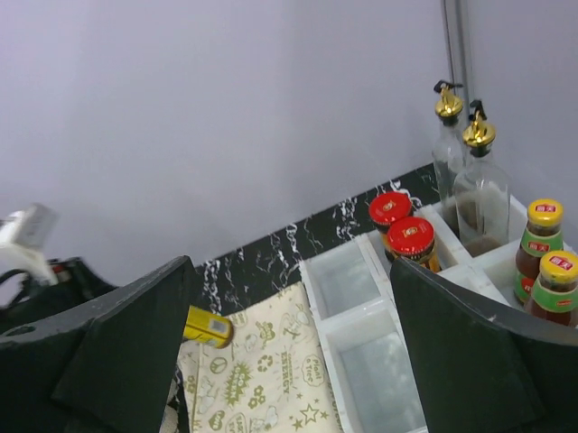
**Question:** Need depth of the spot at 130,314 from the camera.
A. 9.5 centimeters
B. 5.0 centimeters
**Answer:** A.

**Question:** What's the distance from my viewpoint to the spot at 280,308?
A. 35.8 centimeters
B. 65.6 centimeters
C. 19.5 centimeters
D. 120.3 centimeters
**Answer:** B.

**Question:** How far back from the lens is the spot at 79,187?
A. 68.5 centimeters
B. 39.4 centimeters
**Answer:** A.

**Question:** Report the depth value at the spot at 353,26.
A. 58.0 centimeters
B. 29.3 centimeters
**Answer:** A.

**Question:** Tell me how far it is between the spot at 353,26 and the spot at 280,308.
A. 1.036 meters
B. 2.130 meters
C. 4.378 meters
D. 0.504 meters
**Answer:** D.

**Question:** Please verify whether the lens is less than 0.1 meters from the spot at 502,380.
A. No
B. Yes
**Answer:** B.

